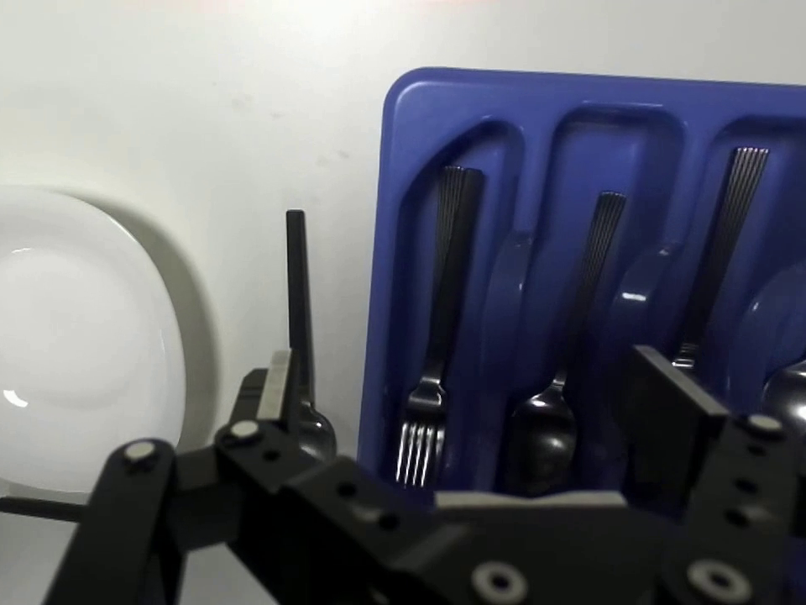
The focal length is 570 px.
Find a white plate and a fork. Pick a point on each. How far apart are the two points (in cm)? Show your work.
White plate: pixel (26, 309), depth ≈ 39.8 cm
Fork: pixel (421, 439), depth ≈ 35.7 cm
Gap in the image plane ≈ 28.0 cm
Depth gap = 39.8 - 35.7 = 4.1 cm
Distance = sqrt(gap in the image plane^2 + depth gap^2) = sqrt(28.0^2 + 4.1^2) = 28.3 cm
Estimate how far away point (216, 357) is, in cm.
38.6
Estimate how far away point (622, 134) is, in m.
0.294
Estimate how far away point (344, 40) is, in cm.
30.9
